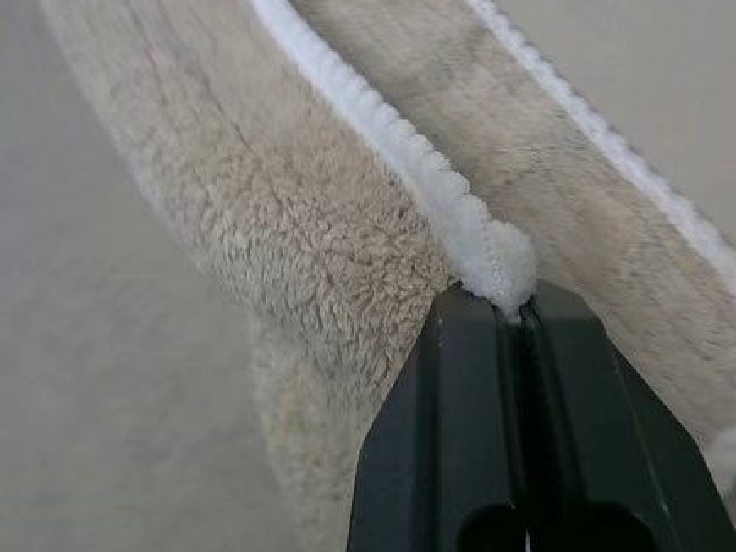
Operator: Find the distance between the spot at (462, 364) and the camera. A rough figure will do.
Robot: 7 cm
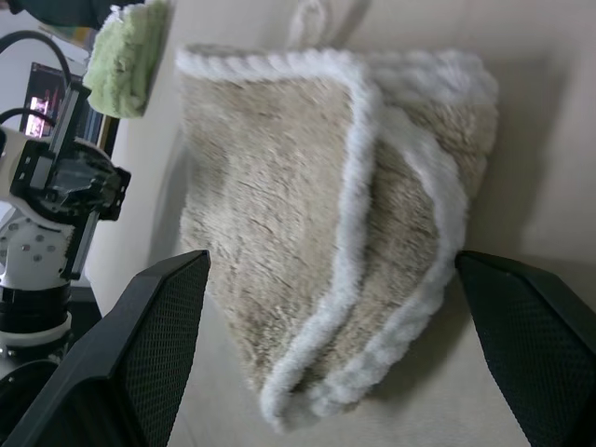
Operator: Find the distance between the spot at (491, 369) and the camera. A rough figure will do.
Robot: 8 cm
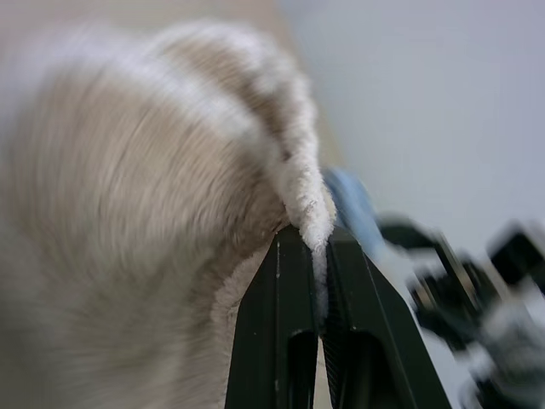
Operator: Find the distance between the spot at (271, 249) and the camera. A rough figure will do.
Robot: 8 cm
